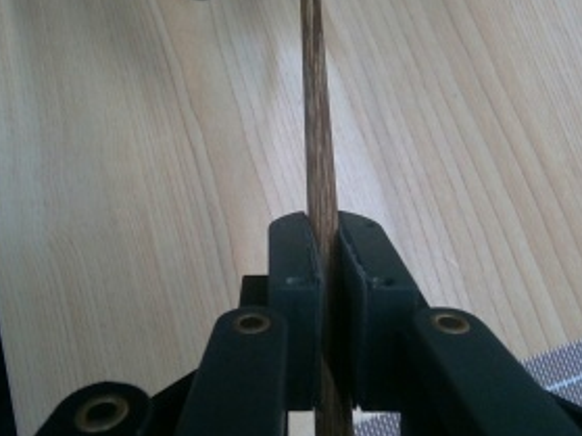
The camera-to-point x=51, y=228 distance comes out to 6.7 inches.
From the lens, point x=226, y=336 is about 2.7 inches away.
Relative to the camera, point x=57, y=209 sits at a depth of 6.8 inches.
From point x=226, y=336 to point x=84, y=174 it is 5.3 inches.
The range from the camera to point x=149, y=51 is 7.7 inches.
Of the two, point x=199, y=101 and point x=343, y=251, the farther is point x=199, y=101.
